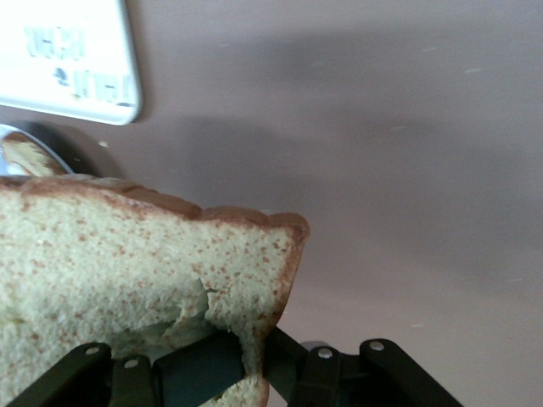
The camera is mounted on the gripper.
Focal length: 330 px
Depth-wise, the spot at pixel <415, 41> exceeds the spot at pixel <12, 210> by 8.4 cm.
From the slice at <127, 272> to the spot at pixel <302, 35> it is 19.6 cm.
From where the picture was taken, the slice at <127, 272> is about 12.4 cm away.
